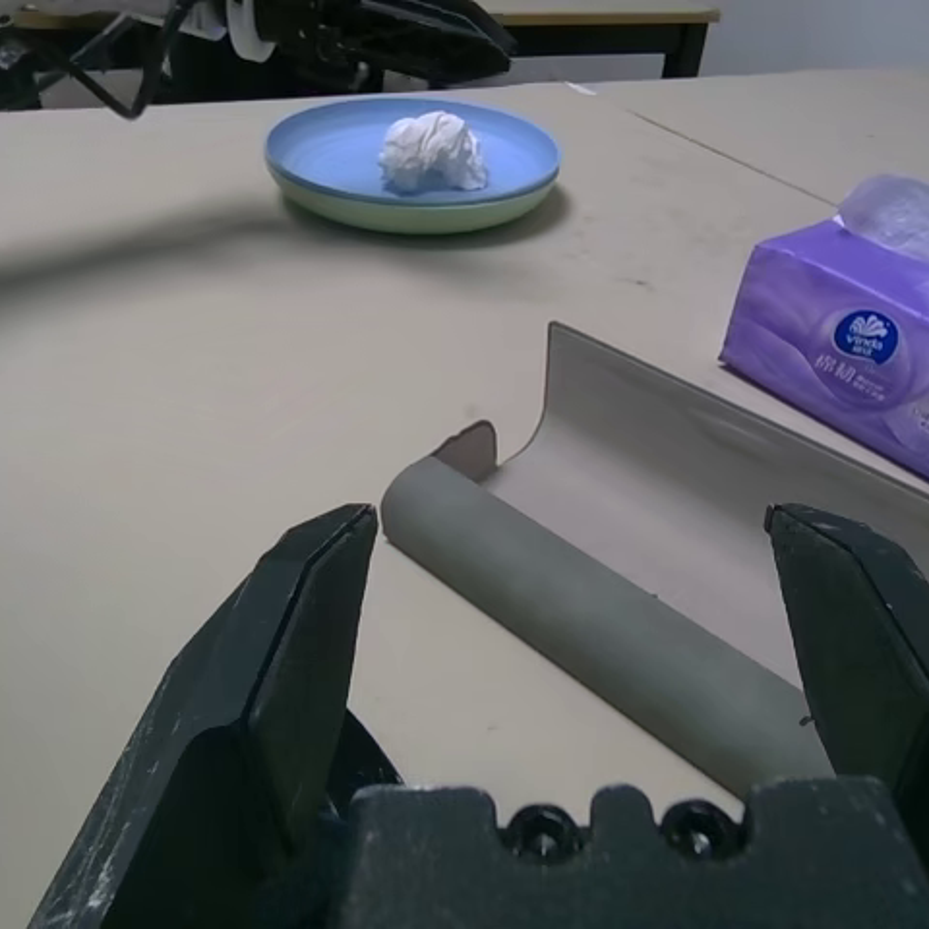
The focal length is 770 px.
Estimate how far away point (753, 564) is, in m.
0.254
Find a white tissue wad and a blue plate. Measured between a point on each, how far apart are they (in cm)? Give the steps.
White tissue wad: at (432, 153), depth ≈ 47.3 cm
Blue plate: at (324, 149), depth ≈ 51.4 cm
Offset across the image ≈ 7.9 cm
Depth offset = 51.4 − 47.3 = 4.1 cm
Total distance = √(offset across the image² + depth offset²) = √(7.9² + 4.1²) = 8.9 cm
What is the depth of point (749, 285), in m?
0.331
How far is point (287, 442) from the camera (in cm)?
28.7
